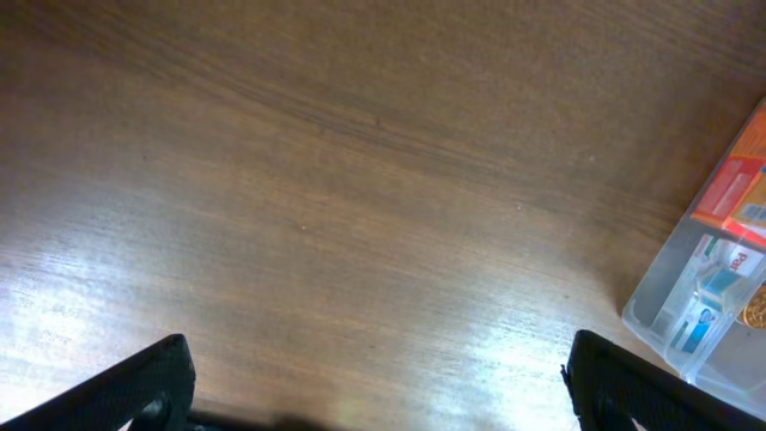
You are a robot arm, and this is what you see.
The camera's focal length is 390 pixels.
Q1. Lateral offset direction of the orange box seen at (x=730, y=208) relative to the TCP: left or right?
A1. Right

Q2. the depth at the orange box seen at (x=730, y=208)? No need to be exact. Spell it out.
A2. Thirty-five centimetres

